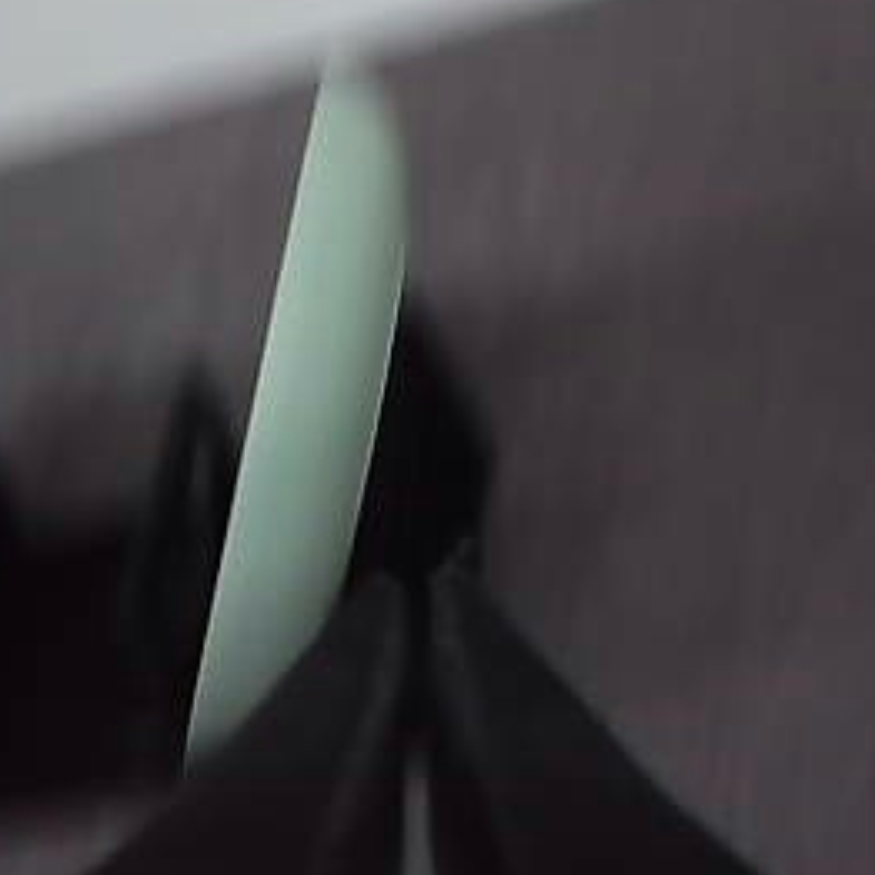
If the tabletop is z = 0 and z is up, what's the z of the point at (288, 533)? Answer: Its height is 12.9cm.
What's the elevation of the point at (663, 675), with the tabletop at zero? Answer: It's 0.0cm up.
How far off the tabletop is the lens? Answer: The camera is at 34.1cm.
